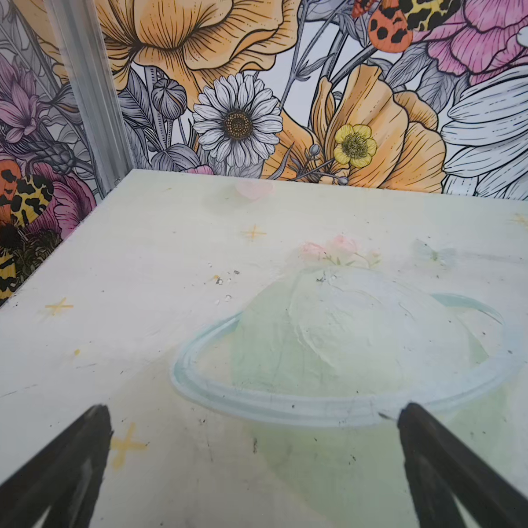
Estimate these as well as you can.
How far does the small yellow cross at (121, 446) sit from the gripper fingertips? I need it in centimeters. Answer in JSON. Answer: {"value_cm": 13.1}
